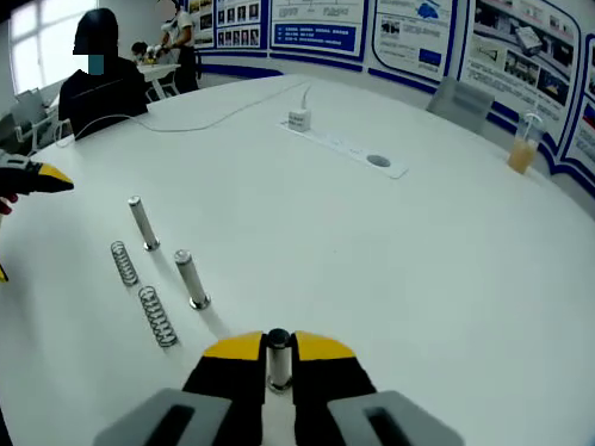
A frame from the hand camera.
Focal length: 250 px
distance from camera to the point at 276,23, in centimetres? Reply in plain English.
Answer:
In this image, the depth of the point at 276,23 is roughly 214 centimetres.
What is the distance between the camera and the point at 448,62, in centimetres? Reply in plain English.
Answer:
The point at 448,62 is at a depth of 136 centimetres.
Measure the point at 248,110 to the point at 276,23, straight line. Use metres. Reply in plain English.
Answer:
The point at 276,23 lies at a distance from the point at 248,110 of about 2.52 metres.
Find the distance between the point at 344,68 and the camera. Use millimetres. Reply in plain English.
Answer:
Looking through the camera, the point at 344,68 is about 2016 millimetres away.
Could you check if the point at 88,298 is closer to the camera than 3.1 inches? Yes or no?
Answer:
No.
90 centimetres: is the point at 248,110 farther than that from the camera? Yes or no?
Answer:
No.
